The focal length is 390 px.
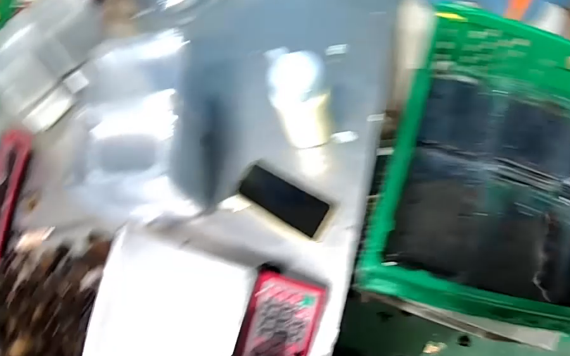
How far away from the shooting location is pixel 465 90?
1.881ft

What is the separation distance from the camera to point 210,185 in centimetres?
65.3

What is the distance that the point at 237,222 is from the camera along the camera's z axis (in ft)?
2.118

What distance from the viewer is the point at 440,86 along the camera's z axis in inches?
23.08

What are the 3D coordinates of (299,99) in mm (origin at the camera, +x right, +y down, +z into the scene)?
(20, -111, 547)

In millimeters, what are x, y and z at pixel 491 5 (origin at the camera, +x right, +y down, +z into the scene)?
(487, -402, 764)

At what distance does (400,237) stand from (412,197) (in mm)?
57

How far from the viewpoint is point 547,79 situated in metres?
0.541

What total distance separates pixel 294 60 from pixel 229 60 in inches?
12.82

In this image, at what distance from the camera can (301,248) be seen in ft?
2.000

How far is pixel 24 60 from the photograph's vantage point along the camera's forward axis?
0.650 metres

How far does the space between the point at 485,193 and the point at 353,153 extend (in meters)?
0.232

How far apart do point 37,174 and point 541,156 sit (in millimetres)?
990

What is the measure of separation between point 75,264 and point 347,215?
508mm

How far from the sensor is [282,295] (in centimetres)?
52.8

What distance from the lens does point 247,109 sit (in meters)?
0.790

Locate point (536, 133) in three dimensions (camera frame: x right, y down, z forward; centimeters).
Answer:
(38.4, -6.0, 50.7)
